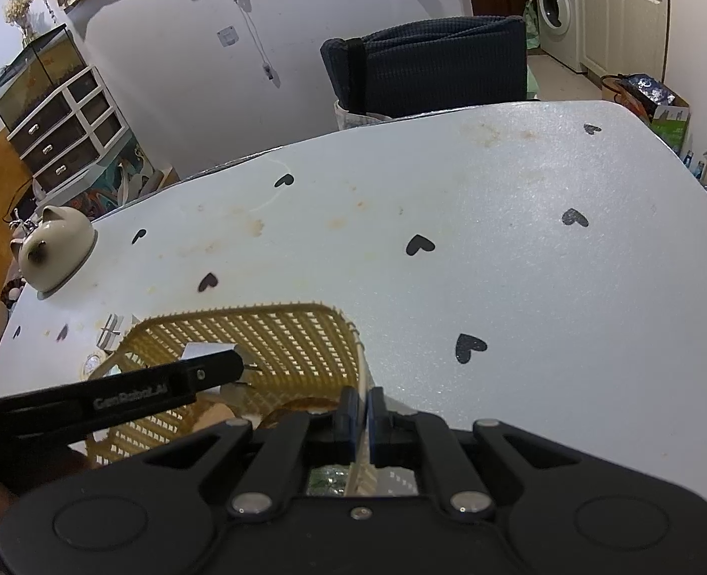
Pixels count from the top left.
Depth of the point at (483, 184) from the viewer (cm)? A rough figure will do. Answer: 38cm
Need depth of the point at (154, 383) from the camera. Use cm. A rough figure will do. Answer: 14cm
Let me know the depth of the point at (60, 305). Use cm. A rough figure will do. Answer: 50cm
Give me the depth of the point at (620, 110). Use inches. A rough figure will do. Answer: 16in
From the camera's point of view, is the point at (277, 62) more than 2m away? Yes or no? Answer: no
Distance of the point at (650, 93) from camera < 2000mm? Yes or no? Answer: yes
